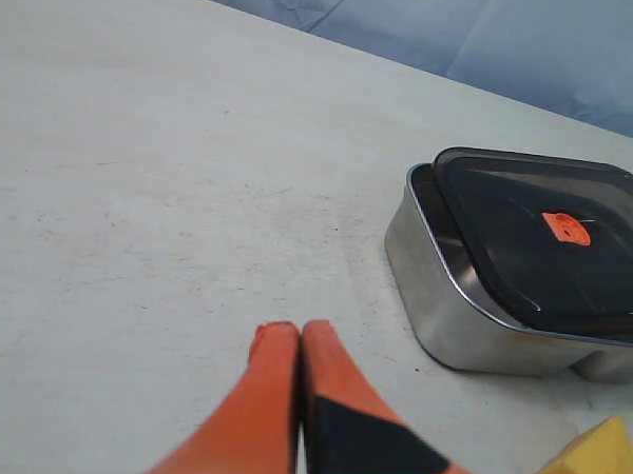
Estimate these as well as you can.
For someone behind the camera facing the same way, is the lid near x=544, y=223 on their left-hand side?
No.

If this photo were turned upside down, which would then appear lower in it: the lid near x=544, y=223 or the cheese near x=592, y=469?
The lid.

